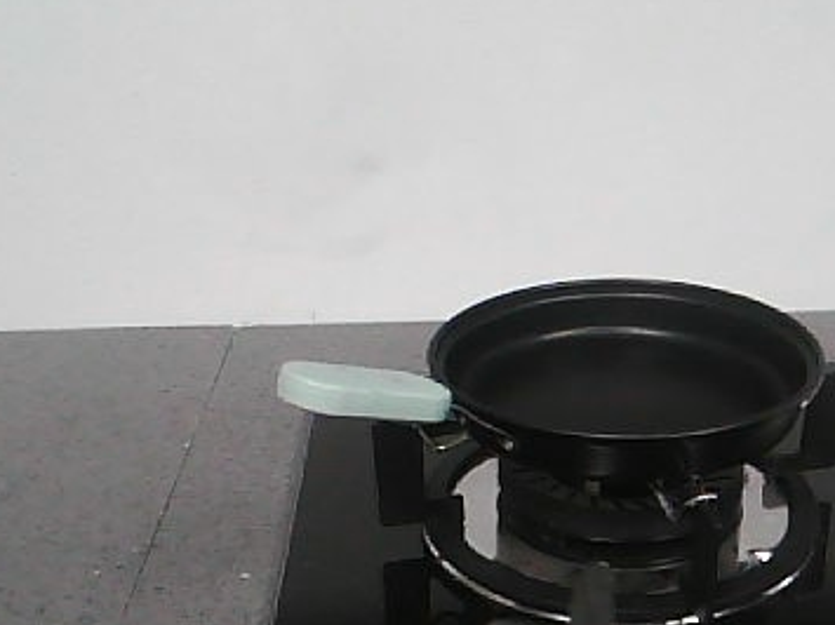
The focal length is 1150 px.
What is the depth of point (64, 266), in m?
0.719
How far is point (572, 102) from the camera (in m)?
0.708
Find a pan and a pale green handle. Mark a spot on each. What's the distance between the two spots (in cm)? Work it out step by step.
Pan: at (589, 379), depth ≈ 53.2 cm
Pale green handle: at (323, 388), depth ≈ 38.5 cm
Difference across the image ≈ 9.1 cm
Depth difference = 53.2 - 38.5 = 14.7 cm
Straight-line distance = √(difference across the image² + depth difference²) = √(9.1² + 14.7²) = 17.3 cm
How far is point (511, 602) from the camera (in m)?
0.459
